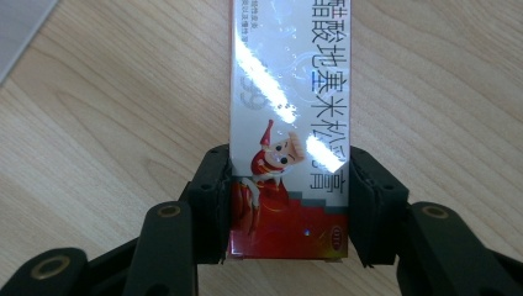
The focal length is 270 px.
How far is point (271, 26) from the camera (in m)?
0.088
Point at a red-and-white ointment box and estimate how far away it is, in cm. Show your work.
Location: (291, 33)
Endpoints: (231, 128), (349, 129)
Size in the image = sqrt((349 - 231)^2 + (129 - 128)^2) = 118 px
Actual size: about 3.9 cm
Distance from the camera = focal length * actual size / size in the image = 270 * 3.9 / 118 = 8.9 cm
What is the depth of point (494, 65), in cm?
11.9
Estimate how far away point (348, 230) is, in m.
0.088
